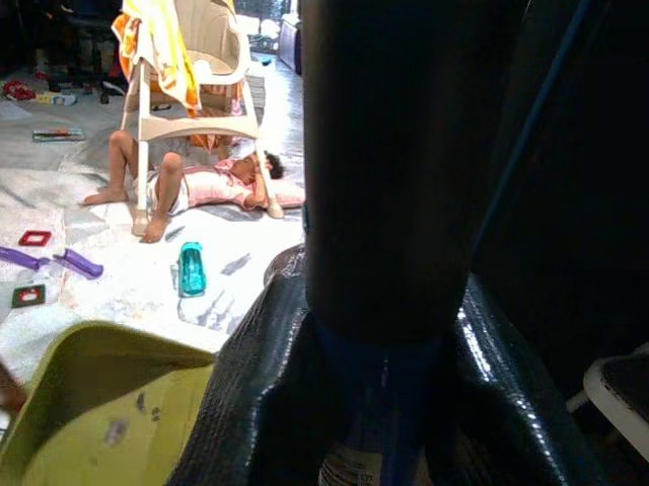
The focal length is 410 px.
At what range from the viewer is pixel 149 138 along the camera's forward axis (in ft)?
4.67

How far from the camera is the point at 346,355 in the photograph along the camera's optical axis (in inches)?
2.43

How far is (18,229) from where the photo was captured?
1342 millimetres

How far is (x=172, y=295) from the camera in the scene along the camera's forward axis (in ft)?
3.97

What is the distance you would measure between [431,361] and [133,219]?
61.20 inches

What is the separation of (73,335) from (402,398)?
23.64 inches

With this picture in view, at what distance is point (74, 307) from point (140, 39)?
880 mm

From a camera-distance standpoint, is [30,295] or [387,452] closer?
[387,452]

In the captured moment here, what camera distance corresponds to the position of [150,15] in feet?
4.39

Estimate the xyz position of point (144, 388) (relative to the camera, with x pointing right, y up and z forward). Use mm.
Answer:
(-290, -245, 661)

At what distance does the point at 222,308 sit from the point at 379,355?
1.20 metres

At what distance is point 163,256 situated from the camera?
1.34 m

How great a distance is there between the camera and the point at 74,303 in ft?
3.70

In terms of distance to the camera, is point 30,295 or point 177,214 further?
point 177,214

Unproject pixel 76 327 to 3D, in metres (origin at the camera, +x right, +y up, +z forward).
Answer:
(-0.326, -0.120, 0.539)

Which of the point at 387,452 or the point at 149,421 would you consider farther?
the point at 149,421

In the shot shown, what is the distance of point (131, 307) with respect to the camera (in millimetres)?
1147

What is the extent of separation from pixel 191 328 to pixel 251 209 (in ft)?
2.14

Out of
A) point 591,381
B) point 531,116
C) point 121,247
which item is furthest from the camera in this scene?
point 121,247

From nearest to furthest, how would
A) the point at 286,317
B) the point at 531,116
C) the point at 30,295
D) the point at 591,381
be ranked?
the point at 286,317 < the point at 531,116 < the point at 591,381 < the point at 30,295

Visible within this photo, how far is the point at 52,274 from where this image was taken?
1199 millimetres

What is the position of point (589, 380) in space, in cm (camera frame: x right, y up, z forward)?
(45.7, -24.9, 71.2)
